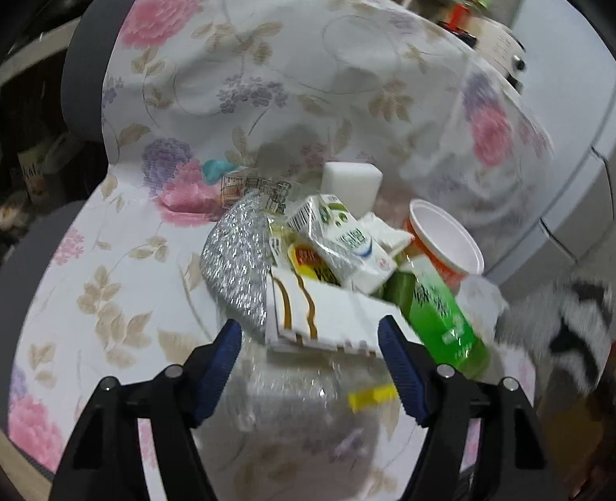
the point at [267, 144] distance from viewpoint = 10 inches
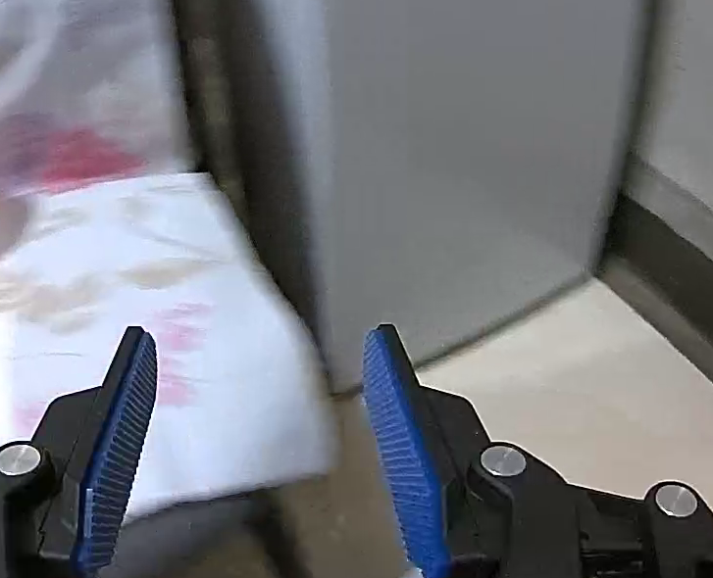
the point at [451, 110] distance from viewpoint = 25 inches
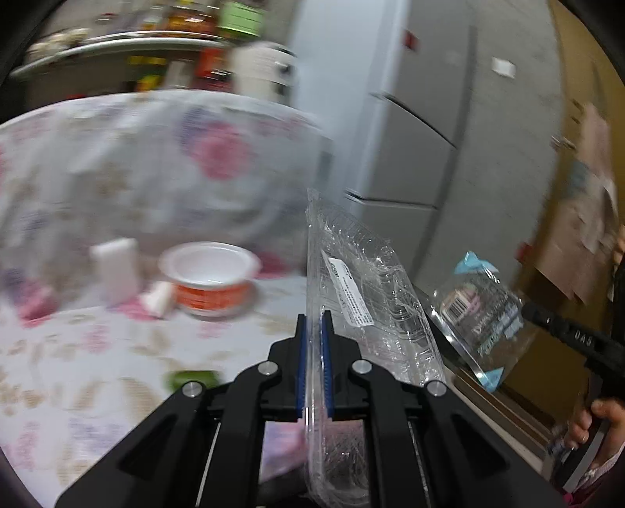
the point at [463, 243] distance from viewpoint = 35 inches
